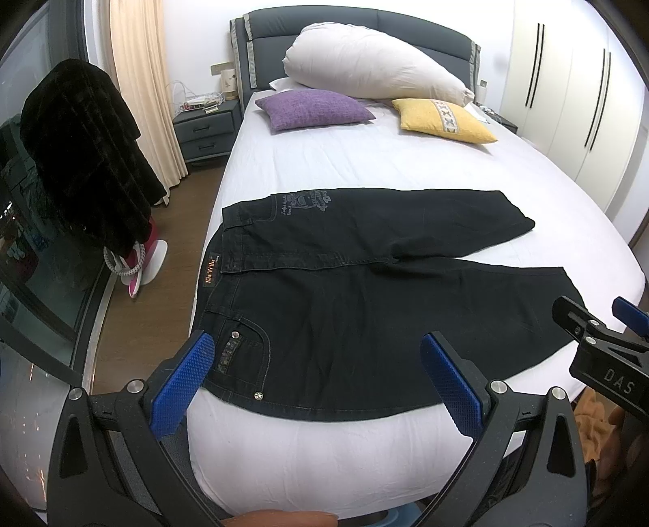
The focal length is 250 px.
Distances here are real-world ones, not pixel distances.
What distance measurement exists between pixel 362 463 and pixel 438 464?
0.331 feet

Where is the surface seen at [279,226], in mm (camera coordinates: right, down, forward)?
(-82, -76, 481)

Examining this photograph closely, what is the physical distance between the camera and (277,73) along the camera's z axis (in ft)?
4.996

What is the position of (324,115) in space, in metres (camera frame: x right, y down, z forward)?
(0.016, -0.621, 0.900)

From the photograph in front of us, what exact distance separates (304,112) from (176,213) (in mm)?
1195

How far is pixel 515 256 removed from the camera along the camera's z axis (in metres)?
0.455

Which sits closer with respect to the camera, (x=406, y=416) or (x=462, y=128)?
(x=406, y=416)

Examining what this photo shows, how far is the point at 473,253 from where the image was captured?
0.460m

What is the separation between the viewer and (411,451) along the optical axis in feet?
0.758

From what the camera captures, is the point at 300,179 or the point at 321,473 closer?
the point at 321,473

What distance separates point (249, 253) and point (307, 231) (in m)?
0.120

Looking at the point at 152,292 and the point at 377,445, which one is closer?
the point at 377,445

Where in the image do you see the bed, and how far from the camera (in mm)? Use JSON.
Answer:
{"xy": [308, 453], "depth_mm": 237}

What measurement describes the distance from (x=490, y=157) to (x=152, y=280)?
1824 mm

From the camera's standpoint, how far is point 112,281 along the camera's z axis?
1.066m

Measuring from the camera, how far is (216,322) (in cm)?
33.9

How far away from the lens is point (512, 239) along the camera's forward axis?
0.494 m

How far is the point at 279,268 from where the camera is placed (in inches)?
16.30

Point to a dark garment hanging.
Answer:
(81,154)
